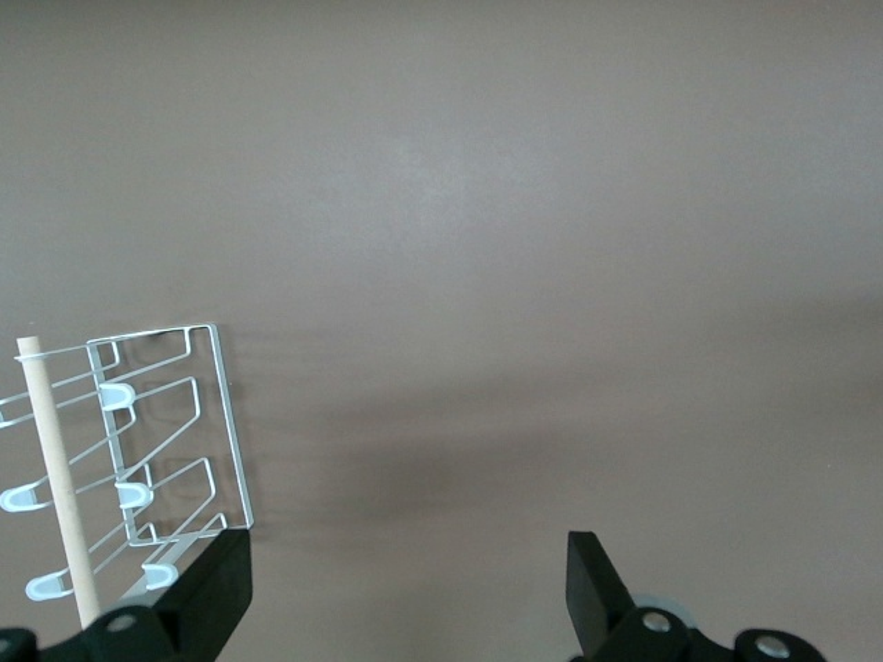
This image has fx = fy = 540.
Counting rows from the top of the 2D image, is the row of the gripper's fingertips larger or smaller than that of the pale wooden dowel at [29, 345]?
larger

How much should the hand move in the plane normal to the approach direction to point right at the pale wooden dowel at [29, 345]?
27.6 cm to the left, then 3.9 cm up

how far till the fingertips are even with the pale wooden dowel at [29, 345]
20.3 cm

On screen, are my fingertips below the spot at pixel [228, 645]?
no

